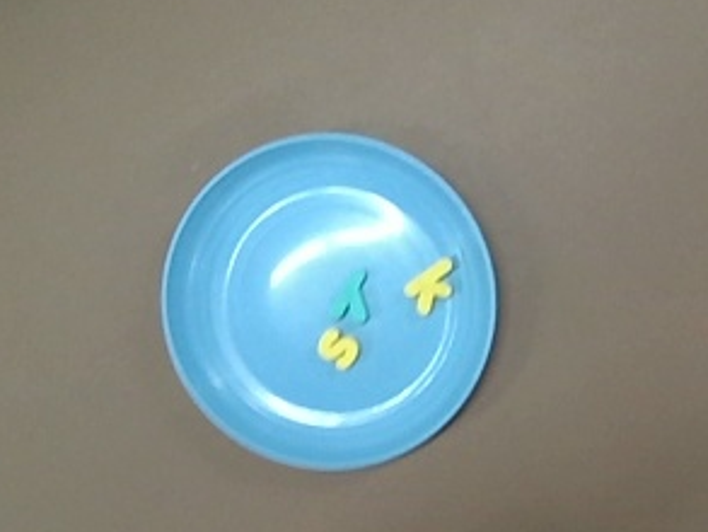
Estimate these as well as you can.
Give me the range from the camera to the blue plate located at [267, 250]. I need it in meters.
0.58 m

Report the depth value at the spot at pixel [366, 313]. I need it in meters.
0.57 m

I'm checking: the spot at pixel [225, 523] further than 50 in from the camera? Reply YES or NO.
NO

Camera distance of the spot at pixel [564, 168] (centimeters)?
57 cm

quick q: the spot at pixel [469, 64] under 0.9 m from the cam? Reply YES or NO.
YES

